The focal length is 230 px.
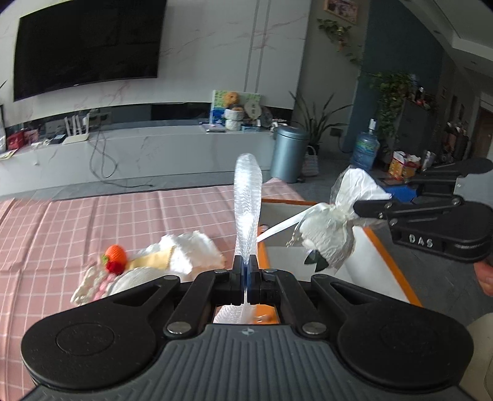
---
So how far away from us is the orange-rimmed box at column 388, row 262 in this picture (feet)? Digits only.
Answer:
1.1
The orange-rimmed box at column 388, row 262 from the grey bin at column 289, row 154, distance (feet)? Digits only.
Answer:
4.6
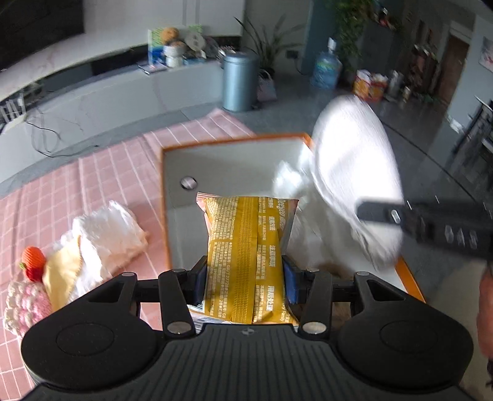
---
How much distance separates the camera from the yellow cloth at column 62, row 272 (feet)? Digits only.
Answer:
0.8
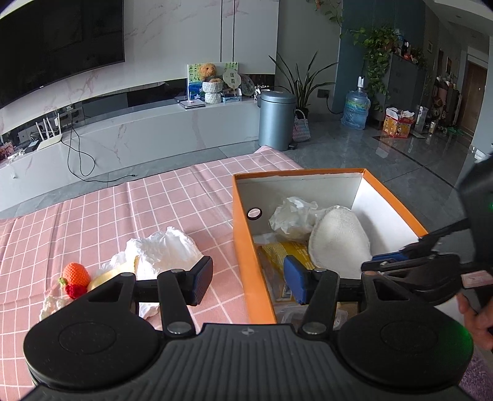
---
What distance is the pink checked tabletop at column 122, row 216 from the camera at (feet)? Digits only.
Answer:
1.3
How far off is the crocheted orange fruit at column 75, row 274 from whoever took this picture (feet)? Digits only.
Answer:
0.8
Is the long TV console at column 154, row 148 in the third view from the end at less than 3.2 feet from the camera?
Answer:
No.
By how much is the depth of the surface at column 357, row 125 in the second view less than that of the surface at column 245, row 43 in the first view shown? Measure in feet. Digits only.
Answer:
4.4
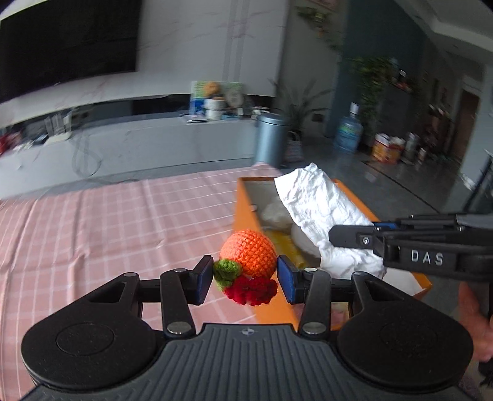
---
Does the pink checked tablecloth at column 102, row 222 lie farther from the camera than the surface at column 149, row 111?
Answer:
No.
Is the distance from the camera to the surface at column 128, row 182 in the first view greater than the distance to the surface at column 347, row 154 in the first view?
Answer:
No.
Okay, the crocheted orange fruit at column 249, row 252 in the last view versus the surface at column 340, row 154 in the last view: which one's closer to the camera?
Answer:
crocheted orange fruit at column 249, row 252 in the last view
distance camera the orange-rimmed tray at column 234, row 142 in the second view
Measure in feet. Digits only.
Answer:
1.0
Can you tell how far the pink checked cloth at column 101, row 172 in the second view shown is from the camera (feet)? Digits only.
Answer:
1.3
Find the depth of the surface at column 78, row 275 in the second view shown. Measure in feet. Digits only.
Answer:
0.8
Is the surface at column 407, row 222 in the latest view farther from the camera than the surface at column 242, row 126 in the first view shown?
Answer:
No.
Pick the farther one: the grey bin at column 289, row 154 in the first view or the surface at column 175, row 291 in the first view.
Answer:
grey bin at column 289, row 154 in the first view
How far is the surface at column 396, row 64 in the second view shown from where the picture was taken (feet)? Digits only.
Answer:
7.8
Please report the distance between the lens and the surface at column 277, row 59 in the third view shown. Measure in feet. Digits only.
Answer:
5.4
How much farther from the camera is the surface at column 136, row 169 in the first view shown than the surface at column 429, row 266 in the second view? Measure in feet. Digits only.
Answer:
2.3
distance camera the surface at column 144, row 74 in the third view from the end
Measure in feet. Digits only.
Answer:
4.0
